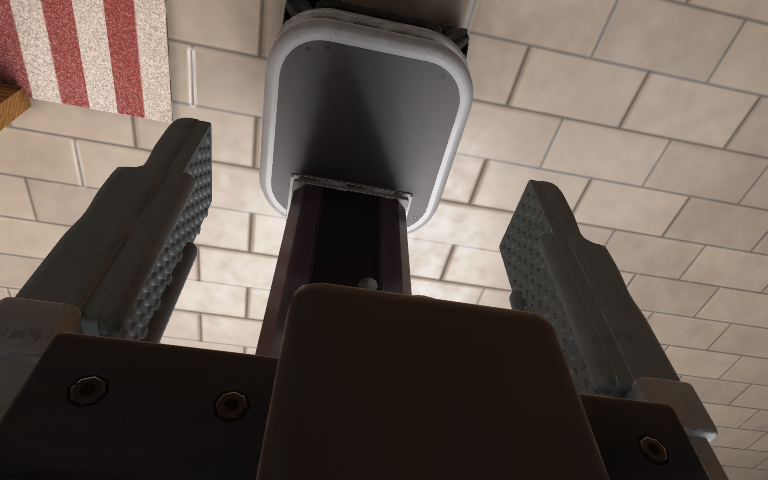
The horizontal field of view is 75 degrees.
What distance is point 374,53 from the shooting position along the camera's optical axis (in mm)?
911

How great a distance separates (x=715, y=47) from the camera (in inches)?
45.38

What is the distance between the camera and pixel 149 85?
1.181 metres

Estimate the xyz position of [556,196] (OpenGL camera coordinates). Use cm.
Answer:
(5.1, 1.3, -14.8)

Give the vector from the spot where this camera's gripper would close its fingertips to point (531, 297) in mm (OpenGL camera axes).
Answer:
(46, -32, 18)

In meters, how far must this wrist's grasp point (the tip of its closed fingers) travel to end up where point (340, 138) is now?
0.884

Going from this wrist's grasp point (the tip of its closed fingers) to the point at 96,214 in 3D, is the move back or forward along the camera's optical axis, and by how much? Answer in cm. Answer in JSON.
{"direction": "back", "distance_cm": 5.4}

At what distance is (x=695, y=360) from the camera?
1875 millimetres

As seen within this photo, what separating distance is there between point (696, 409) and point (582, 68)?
1.239 meters

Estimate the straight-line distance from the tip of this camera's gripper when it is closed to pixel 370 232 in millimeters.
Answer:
821

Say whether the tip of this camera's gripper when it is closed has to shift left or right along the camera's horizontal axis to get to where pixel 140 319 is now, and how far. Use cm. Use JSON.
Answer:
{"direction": "left", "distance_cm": 4.6}

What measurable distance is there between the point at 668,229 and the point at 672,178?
0.602 feet

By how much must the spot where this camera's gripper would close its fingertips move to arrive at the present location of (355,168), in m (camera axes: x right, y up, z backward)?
(-0.055, 0.135, -0.903)

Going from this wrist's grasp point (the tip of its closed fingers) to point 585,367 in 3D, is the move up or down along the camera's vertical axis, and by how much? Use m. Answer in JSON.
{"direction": "down", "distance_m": 0.043}

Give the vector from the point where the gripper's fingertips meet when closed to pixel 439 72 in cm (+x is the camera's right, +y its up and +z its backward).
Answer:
(10.8, 29.5, -77.7)

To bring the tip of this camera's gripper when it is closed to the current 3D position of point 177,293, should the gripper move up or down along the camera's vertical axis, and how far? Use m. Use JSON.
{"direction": "down", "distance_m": 0.029}

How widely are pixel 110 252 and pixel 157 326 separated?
25 millimetres

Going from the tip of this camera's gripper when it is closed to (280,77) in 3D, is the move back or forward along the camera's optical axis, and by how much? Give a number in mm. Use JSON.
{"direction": "forward", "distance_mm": 779}

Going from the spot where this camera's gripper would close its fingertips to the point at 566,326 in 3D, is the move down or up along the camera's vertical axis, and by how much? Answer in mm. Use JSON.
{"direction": "down", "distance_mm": 36}

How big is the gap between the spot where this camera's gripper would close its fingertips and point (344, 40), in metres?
0.816
